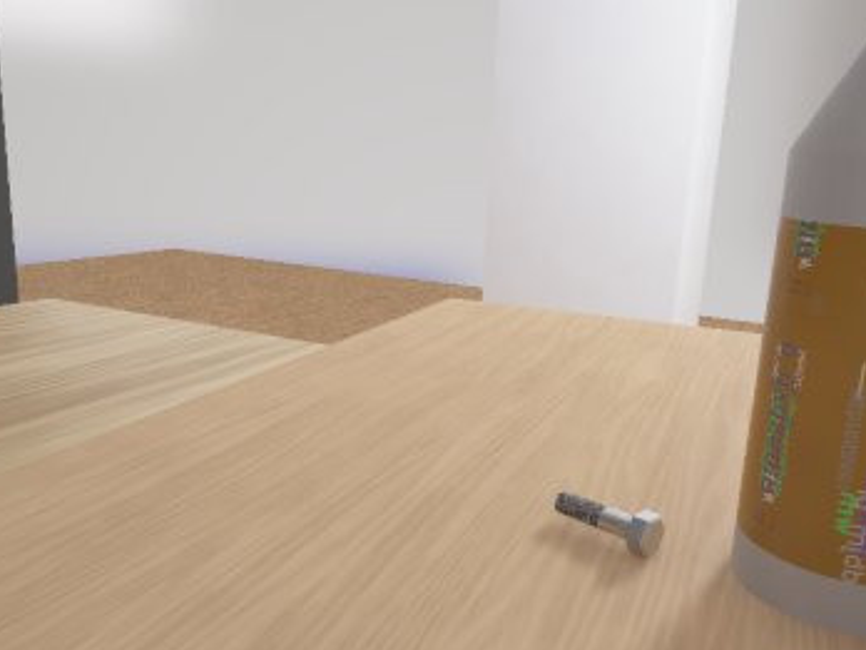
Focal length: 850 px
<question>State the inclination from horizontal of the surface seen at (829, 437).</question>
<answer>90°</answer>
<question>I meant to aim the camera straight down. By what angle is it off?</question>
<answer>78°</answer>
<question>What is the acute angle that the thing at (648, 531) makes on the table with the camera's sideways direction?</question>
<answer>46°</answer>
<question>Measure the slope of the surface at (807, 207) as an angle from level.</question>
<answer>90°</answer>
